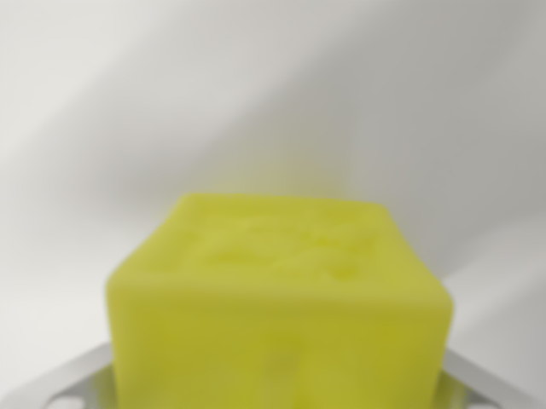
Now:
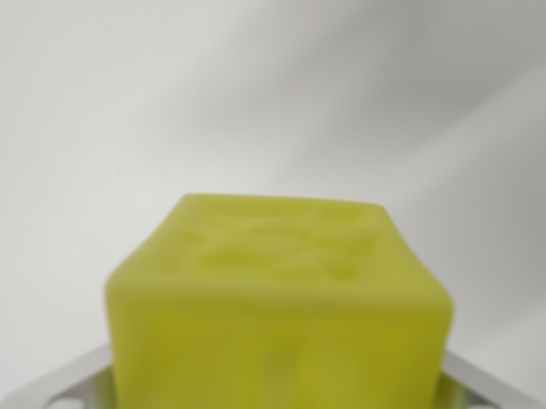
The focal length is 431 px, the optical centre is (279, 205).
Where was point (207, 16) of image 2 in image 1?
out of view
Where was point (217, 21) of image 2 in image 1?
out of view
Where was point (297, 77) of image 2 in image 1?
[311, 82]
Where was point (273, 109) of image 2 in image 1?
[262, 147]
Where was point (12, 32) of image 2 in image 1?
out of view
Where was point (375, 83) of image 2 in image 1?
[472, 95]
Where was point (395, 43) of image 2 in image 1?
[518, 12]
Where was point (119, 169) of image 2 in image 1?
out of view
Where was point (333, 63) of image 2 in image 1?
[386, 53]
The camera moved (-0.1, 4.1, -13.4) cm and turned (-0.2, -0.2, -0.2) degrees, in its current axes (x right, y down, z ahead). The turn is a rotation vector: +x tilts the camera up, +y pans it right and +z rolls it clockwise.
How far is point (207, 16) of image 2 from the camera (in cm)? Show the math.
Same point in image 1: out of view, so can't triangulate
Depth by eye ~ 25.0 cm
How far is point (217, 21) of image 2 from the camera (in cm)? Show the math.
Same point in image 1: out of view, so can't triangulate
Depth by eye ~ 25.0 cm
